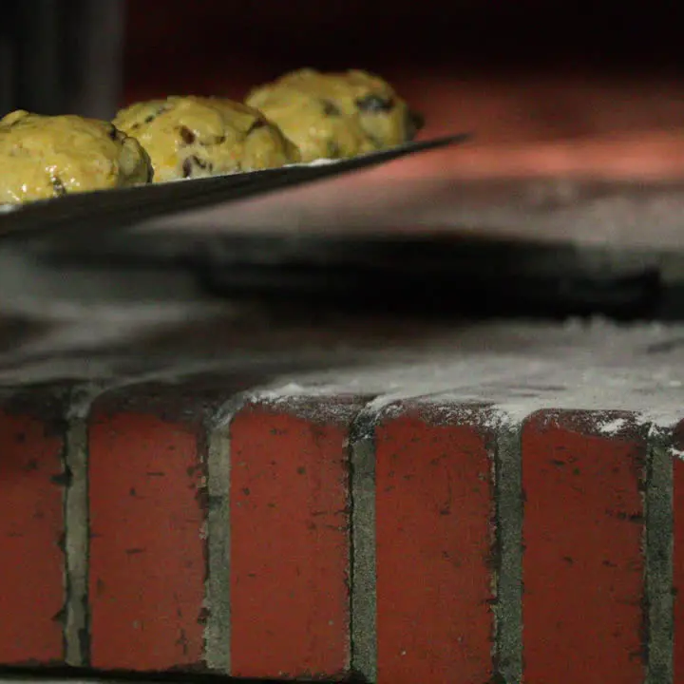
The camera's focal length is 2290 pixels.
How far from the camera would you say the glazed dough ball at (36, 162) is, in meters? 1.068
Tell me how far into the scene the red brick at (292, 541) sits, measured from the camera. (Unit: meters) 1.110
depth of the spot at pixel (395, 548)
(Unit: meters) 1.096
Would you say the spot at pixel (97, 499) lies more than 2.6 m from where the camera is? Nope.
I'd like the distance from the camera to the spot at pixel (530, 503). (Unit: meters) 1.075
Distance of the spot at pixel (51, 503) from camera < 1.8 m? Yep.
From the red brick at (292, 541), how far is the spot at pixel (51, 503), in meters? 0.120
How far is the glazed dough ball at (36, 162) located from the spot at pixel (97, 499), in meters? 0.174
